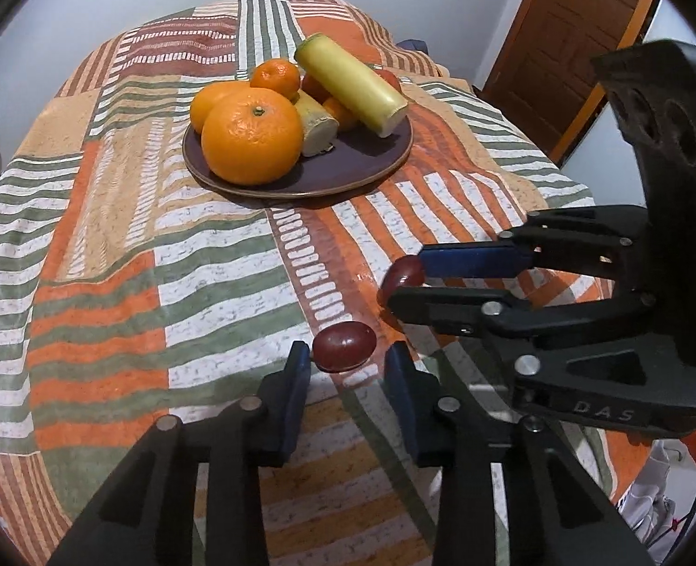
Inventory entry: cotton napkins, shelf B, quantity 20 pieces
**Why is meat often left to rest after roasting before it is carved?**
Resting helps the meat keep more of its juices when it is cut.

**Estimate the distance between the camera and the spot at (160,329). Answer in cm.**
12.4

**Order the spot at (214,293) and the spot at (291,55) by distance to the camera: which is closest?**
spot at (214,293)

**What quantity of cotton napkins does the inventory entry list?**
The entry lists 20 pieces.

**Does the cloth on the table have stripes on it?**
Yes, it has stripes.

**How far away does the big orange at pixel (252,135) sit from the point where this was shot in cm?**
13.6

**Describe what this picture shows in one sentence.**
Black gripper jaws reach over a table with a striped, patchwork-patterned cloth, where small dark red oval objects sit near a dark plate of oranges and yellowish cylindrical items.

**is the spot at (243,122) closer than 20 centimeters to the camera
Answer yes or no.**
Yes.

